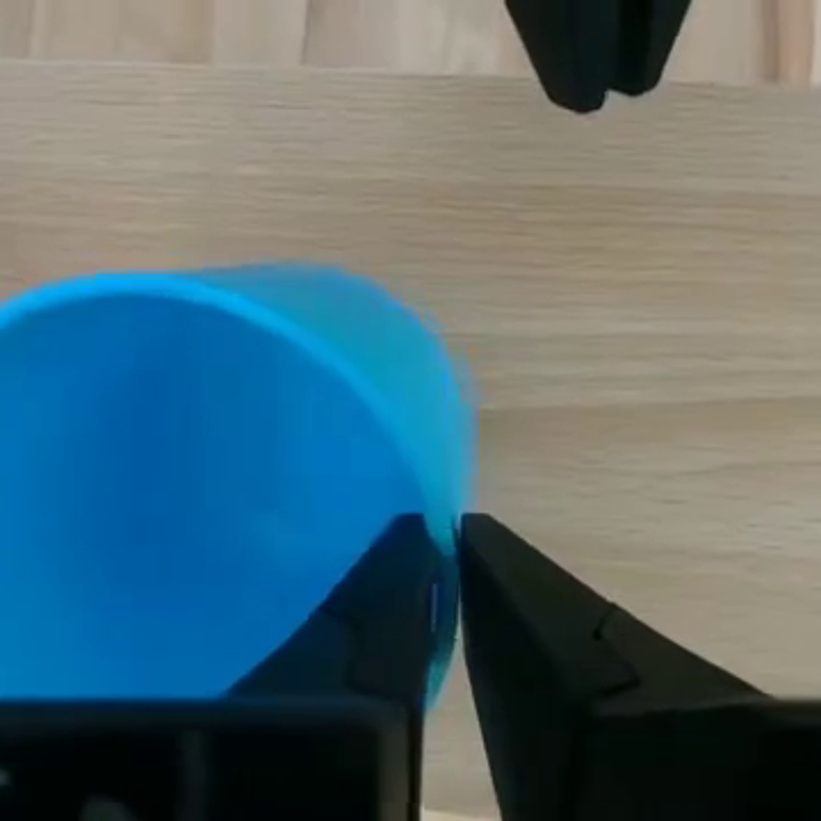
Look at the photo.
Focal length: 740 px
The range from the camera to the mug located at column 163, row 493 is fourteen centimetres.
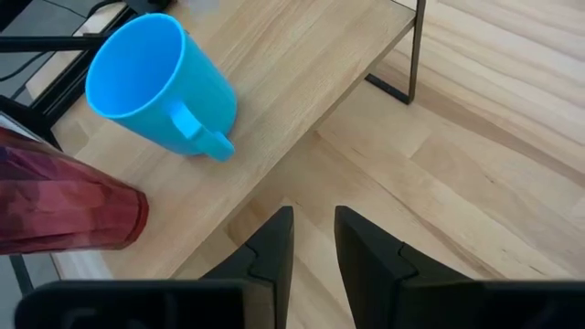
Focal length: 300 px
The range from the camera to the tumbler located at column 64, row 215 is twenty-one centimetres.
